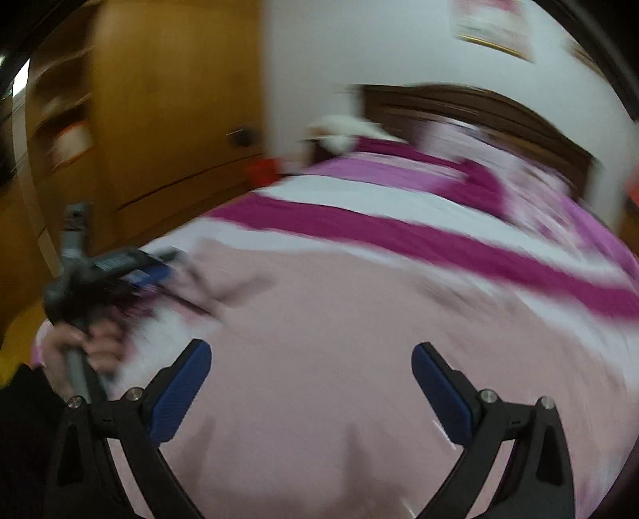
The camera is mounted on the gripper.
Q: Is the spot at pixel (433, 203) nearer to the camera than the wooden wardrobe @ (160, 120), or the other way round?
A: The closer one is the spot at pixel (433, 203).
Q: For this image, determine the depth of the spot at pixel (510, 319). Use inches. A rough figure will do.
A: 10 in.
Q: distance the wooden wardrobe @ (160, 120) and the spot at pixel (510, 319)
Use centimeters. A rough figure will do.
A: It's about 189 cm.
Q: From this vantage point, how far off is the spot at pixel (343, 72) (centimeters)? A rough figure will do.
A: Close to 147 cm.
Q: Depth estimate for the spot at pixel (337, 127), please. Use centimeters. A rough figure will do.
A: About 154 cm from the camera.
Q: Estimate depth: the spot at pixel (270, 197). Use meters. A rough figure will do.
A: I'd estimate 0.65 m.
